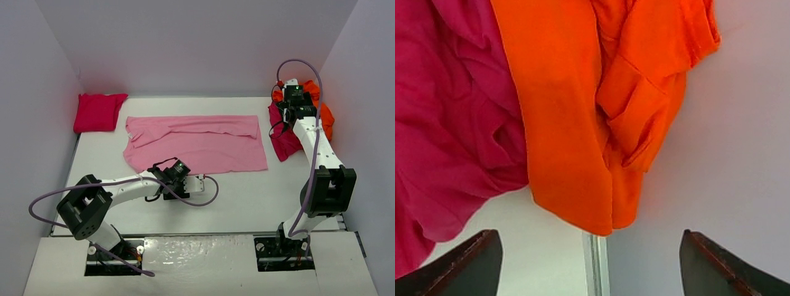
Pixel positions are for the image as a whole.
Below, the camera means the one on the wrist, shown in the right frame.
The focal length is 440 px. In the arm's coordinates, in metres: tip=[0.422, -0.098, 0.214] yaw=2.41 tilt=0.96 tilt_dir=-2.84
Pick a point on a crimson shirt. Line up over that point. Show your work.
Crimson shirt: pixel (402, 80)
Going straight down, the gripper lands at: (438, 195)
Gap right in the image: about -0.016 m
Gap up in the image: about 0.075 m
Image right, in the arm's axes = (cos(yaw), sin(yaw)) = (cos(2.41), sin(2.41)) = (-0.744, 0.668)
Image up, in the arm's axes = (-sin(yaw), cos(yaw)) = (-0.668, -0.744)
Move = gap right * image right + gap up * image up = -0.016 * (-0.744, 0.668) + 0.075 * (-0.668, -0.744) = (-0.038, -0.066) m
Target = tip + move = (0.422, -0.098) + (-0.038, -0.066) = (0.384, -0.164) m
Distance to move = sqrt((-0.038)^2 + (-0.066)^2) = 0.076 m
Lined up to begin with (within 0.02 m)? 0.076 >= 0.02, so no
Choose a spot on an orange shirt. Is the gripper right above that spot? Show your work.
Orange shirt: pixel (581, 47)
Going straight down, the gripper lands at: (438, 195)
Gap right in the image: about 0.087 m
Gap up in the image: about 0.099 m
Image right, in the arm's axes = (cos(yaw), sin(yaw)) = (cos(2.41), sin(2.41)) = (-0.744, 0.668)
Image up, in the arm's axes = (-sin(yaw), cos(yaw)) = (-0.668, -0.744)
Move = gap right * image right + gap up * image up = 0.087 * (-0.744, 0.668) + 0.099 * (-0.668, -0.744) = (-0.131, -0.016) m
Target = tip + move = (0.422, -0.098) + (-0.131, -0.016) = (0.291, -0.114) m
Distance to move = sqrt((-0.131)^2 + (-0.016)^2) = 0.132 m
Lined up (within 0.02 m)? 0.132 >= 0.02, so no
